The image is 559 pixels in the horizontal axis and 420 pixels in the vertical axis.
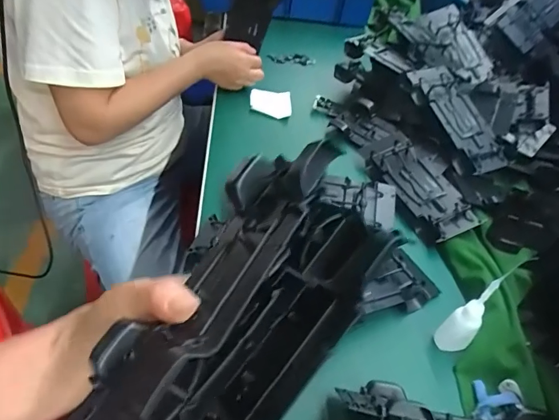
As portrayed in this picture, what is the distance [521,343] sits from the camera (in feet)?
1.391

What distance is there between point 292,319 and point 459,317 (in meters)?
0.243

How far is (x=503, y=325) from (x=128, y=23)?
638 mm

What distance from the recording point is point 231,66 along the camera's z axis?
2.274 feet

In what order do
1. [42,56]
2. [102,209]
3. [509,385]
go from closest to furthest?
1. [509,385]
2. [42,56]
3. [102,209]

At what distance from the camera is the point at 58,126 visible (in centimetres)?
68.4

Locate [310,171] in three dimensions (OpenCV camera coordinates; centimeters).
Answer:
(1.7, -2.1, 23.1)

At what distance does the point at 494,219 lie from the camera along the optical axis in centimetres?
52.6

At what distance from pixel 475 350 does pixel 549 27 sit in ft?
2.063

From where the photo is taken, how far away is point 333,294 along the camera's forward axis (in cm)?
22.5

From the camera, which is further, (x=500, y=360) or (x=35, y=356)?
(x=500, y=360)

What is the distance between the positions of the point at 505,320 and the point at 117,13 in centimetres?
63.5

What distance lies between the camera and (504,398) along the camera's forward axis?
1.256ft

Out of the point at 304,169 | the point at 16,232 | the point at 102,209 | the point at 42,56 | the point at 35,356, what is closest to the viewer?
the point at 304,169

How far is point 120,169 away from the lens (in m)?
0.732

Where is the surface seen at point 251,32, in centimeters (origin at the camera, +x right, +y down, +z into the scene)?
(-4.7, -29.4, 70.7)

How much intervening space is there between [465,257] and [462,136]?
0.660 feet

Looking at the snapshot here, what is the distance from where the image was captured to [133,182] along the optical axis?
2.458 feet

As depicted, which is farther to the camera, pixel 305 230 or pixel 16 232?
pixel 16 232

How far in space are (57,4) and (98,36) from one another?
6.4 centimetres

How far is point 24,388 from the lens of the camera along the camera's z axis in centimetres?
28.3

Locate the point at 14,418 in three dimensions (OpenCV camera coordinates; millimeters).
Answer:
(-176, 138, 283)

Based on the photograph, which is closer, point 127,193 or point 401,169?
point 401,169
